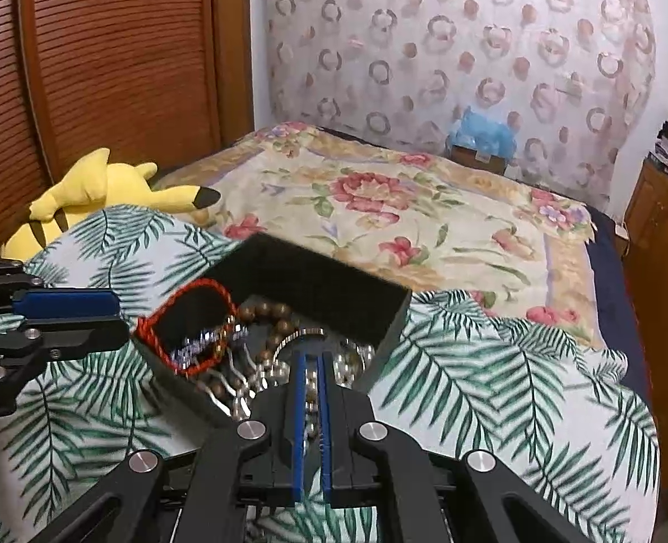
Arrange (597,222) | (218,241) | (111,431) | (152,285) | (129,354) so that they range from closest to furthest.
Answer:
(111,431) < (129,354) < (152,285) < (218,241) < (597,222)

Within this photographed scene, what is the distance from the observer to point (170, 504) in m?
0.058

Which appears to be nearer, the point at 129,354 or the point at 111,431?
the point at 111,431

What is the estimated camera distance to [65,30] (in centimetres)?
53.0

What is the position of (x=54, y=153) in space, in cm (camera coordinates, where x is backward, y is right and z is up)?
(-67.4, -75.9, 33.0)

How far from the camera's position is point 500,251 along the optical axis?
85.0 centimetres

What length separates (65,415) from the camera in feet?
0.597

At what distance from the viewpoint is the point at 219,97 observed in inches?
47.95

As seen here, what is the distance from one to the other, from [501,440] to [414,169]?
113.4 cm

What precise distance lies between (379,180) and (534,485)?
1060 mm

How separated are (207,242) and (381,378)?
8.80 inches

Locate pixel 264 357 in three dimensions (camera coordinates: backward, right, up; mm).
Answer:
(-223, -46, -58)

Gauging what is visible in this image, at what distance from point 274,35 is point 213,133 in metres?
1.116

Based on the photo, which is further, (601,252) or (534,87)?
(534,87)

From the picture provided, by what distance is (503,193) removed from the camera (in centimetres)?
110.1

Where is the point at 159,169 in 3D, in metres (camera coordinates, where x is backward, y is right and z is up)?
(-1.076, -0.613, 0.368)

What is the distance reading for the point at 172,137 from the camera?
107.7 centimetres

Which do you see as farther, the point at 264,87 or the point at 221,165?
the point at 264,87

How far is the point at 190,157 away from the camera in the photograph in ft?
3.931

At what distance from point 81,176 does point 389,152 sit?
109.4cm

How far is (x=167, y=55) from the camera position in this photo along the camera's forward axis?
2.957 feet

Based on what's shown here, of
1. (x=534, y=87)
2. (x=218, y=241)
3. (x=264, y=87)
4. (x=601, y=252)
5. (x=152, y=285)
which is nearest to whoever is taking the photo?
(x=152, y=285)

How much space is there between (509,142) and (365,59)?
36.59 inches
